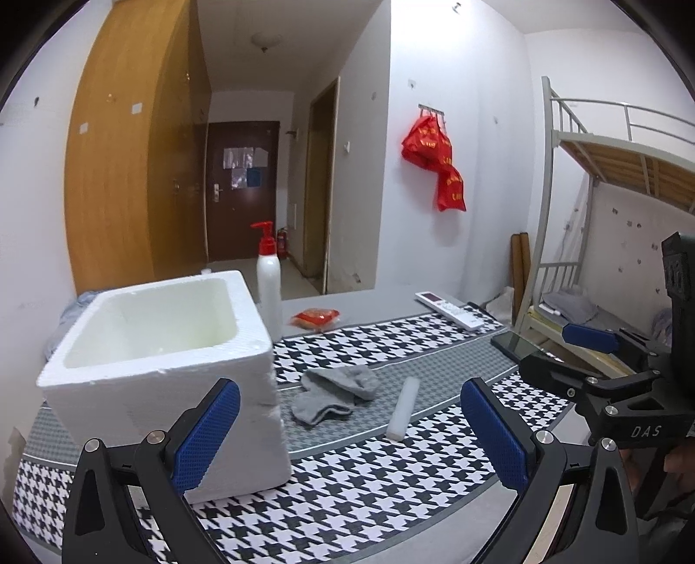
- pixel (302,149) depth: 2.7 m
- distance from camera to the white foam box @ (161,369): 0.1 m
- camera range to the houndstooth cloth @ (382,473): 0.2 m
